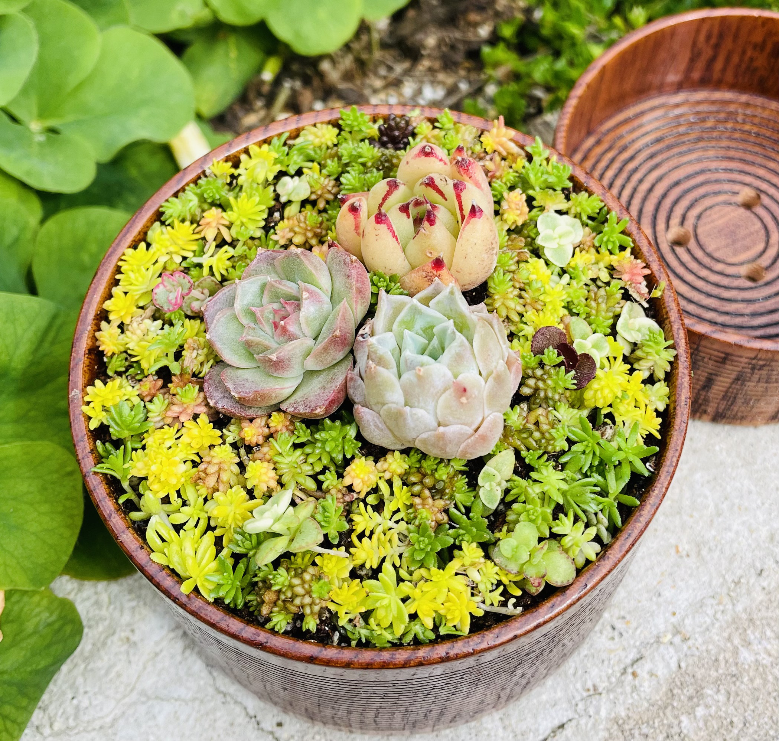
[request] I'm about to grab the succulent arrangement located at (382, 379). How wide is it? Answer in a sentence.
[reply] The succulent arrangement located at (382, 379) is approximately 0.164 m in width.
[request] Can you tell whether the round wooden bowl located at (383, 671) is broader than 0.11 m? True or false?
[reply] true
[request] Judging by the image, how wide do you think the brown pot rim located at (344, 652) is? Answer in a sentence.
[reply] The breadth of the brown pot rim located at (344, 652) is about 0.166 m.
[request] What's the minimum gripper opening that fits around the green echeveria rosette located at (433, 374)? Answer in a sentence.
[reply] The real-world width of the green echeveria rosette located at (433, 374) is close to 0.050 m.
